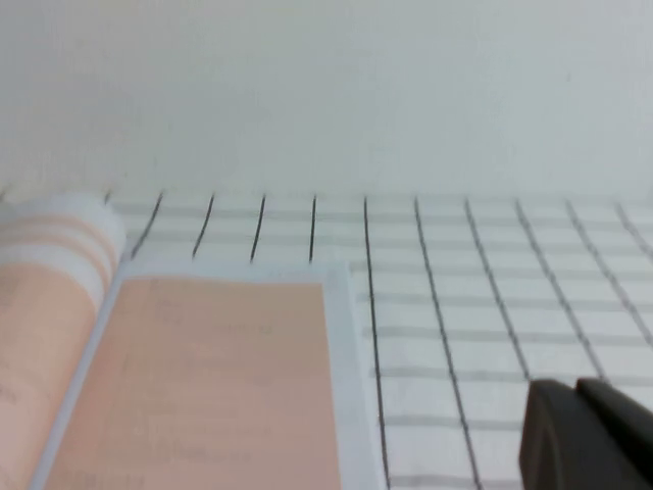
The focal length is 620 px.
- The book seen at 194,378 is how far from the camera?
(1) 372 millimetres
(2) 760 millimetres
- (1)
- Depth reading at the spot at pixel 144,230?
(1) 340 millimetres
(2) 537 millimetres
- (2)
- Ranking the spot at pixel 378,309 and the spot at pixel 195,133 by distance from the camera, which comes out farther?
(1) the spot at pixel 378,309
(2) the spot at pixel 195,133
- (2)
- which one is more distant the spot at pixel 345,104 or the spot at pixel 432,298
(1) the spot at pixel 432,298
(2) the spot at pixel 345,104
- (2)
- Tell me the distance from the viewpoint to the spot at pixel 312,275.
(1) 477 millimetres
(2) 220 millimetres
- (1)
- Please tell me the depth of the spot at pixel 604,287 as seen from the camera.
(1) 827 millimetres
(2) 492 millimetres
(3) 292 millimetres
(4) 174 millimetres
- (2)
